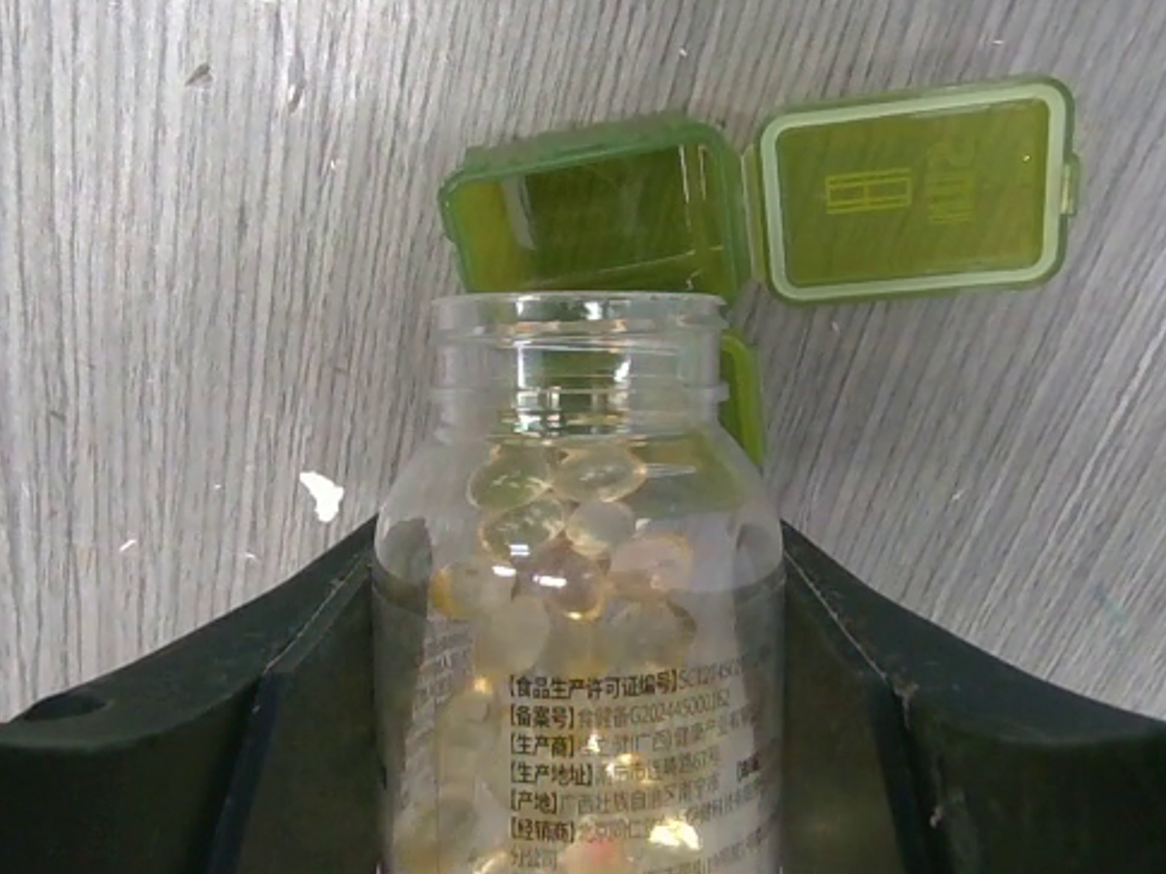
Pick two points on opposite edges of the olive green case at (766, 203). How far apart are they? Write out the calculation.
Physical size ~ 8.3 cm
Edges: (446, 230), (1078, 177)
Size in pixels = sqrt((1078 - 446)**2 + (230 - 177)**2) = 634 px
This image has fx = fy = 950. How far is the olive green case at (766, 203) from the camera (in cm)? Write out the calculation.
Depth = focal length * physical size / size in pixels = 950 * 8.3 / 634 = 12.4 cm
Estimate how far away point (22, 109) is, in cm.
13.6
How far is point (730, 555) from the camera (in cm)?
10.6
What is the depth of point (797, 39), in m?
0.140
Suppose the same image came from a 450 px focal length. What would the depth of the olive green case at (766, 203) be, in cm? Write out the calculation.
Depth = focal length * physical size / size in pixels = 450 * 8.3 / 634 = 5.9 cm
